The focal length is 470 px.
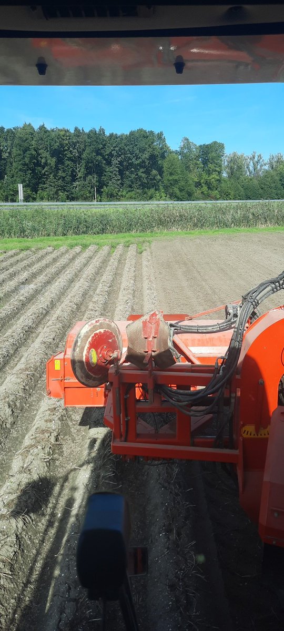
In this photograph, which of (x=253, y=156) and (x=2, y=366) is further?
(x=253, y=156)

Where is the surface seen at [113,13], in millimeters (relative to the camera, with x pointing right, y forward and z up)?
(-122, 2020, 1287)

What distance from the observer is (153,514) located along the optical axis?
14.3 feet

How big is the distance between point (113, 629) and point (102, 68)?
11.6ft

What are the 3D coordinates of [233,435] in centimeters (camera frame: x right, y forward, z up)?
(75, 389, -99)

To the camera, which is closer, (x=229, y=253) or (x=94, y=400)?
(x=94, y=400)

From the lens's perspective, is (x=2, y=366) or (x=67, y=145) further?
(x=67, y=145)

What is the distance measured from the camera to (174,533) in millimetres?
3998

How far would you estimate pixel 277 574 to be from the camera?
3.28 metres

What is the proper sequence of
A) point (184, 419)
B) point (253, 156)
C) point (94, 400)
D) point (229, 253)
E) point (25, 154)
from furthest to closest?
1. point (253, 156)
2. point (25, 154)
3. point (229, 253)
4. point (94, 400)
5. point (184, 419)

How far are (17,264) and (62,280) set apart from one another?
3.48 meters

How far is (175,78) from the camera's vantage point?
100.0 inches

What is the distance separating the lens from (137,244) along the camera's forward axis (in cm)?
2225

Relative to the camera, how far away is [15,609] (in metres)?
3.57

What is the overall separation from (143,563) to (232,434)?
2.54 metres

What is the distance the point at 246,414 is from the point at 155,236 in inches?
837

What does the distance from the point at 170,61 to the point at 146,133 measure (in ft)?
177

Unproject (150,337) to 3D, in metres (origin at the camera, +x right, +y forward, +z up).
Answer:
(0.07, 4.11, -0.19)

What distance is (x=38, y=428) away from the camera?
19.4ft

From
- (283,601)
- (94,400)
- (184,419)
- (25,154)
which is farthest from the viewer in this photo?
(25,154)

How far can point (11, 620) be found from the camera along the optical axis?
3.47 meters

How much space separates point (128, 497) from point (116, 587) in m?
3.75

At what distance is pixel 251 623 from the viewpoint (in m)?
3.16
